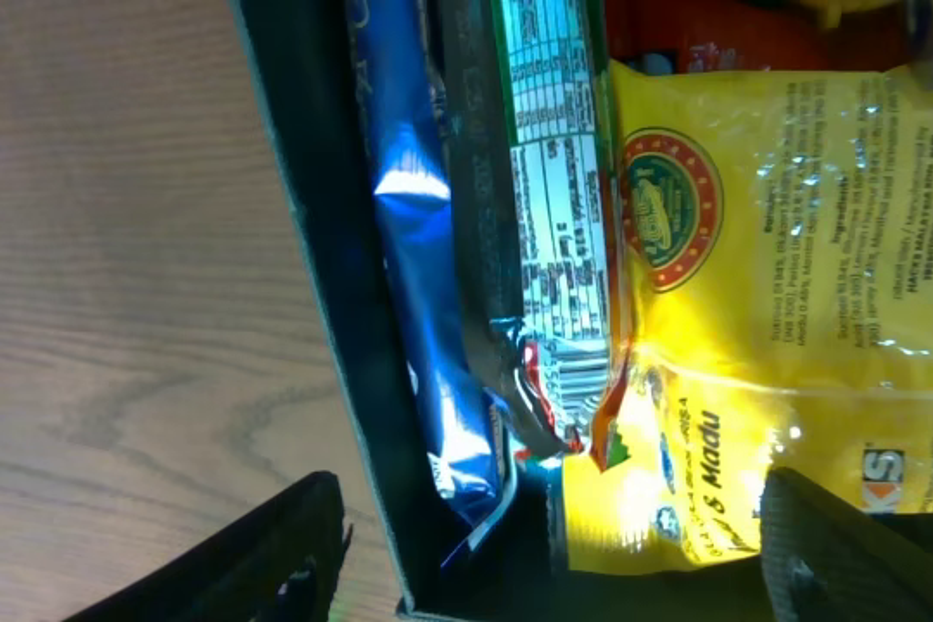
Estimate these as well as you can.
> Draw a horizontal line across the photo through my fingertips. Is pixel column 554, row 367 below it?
no
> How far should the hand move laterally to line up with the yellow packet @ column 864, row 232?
5.0 centimeters right
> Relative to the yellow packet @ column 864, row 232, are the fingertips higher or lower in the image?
lower
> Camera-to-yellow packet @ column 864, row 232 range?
about 8.7 centimeters
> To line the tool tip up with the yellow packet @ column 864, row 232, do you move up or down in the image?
up
